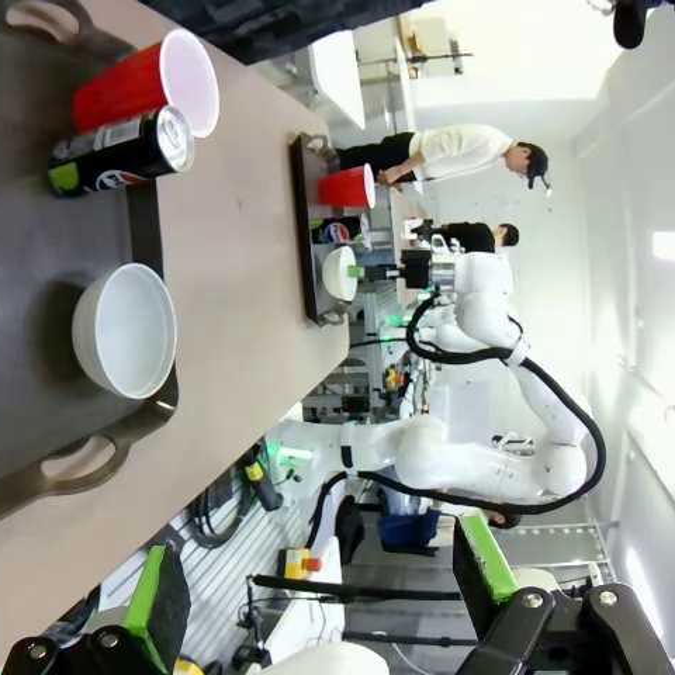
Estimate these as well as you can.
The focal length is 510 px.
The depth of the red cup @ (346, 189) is 104.0 cm.
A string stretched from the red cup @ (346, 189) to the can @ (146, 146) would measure 75.5 cm.
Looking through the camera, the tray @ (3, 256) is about 35.1 cm away.
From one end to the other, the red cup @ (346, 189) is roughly 11.9 cm.
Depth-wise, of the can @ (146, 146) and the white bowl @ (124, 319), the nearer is the can.
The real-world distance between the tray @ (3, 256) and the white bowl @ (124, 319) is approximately 14.3 cm.
